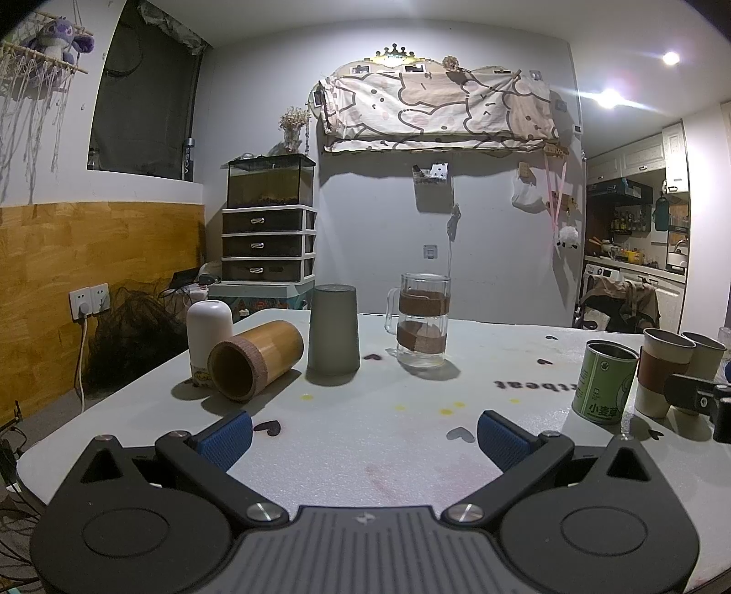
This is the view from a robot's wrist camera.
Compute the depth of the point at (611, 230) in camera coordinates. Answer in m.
2.760 metres
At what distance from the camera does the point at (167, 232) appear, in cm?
112.7 centimetres
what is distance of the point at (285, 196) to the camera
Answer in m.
1.131 metres
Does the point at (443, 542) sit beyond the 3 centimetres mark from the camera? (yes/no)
yes
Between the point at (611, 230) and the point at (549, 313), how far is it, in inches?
100.7 inches
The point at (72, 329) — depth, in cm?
71.7 centimetres
